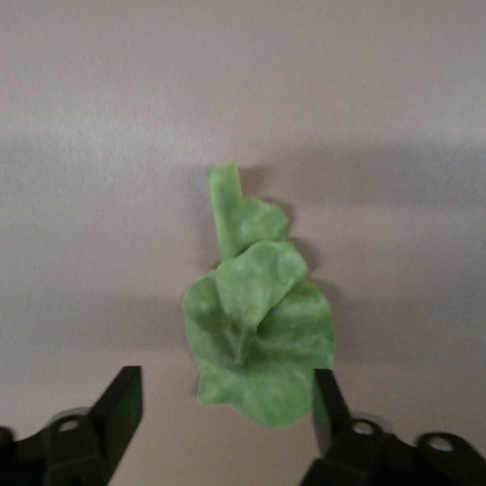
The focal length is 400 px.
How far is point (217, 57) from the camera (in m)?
0.199
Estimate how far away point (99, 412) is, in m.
0.120
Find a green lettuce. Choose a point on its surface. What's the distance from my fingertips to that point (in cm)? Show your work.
Where the fingertips would meet: at (227, 396), depth ≈ 16.4 cm
Green lettuce: at (259, 323), depth ≈ 21.1 cm
Forward = object depth - fingertip depth = 21.1 - 16.4 = 4.7 cm
Right of the fingertips ≈ 1.4 cm
Down from the fingertips ≈ -2.1 cm
Total distance = √(forward² + right² + down²) = √(4.7² + 1.4² + (-2.1)²) = 5.3 cm
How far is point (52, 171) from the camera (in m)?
0.216
